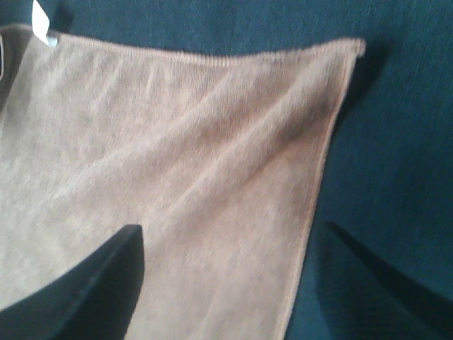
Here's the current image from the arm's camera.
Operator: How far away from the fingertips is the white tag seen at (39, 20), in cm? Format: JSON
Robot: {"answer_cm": 27.9}
